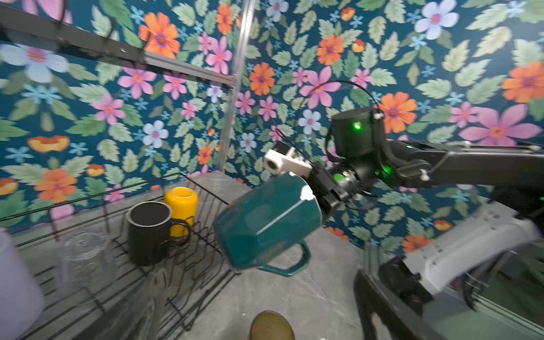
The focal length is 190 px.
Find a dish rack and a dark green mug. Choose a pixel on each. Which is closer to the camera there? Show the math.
Dish rack: at (199, 272), depth ≈ 44.2 cm
Dark green mug: at (269, 220), depth ≈ 19.4 cm
Depths: 19.4 < 44.2
Answer: dark green mug
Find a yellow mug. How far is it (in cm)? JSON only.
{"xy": [182, 197], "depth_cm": 45.7}
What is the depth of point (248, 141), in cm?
90.2
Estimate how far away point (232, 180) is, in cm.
89.1
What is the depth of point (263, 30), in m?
0.76
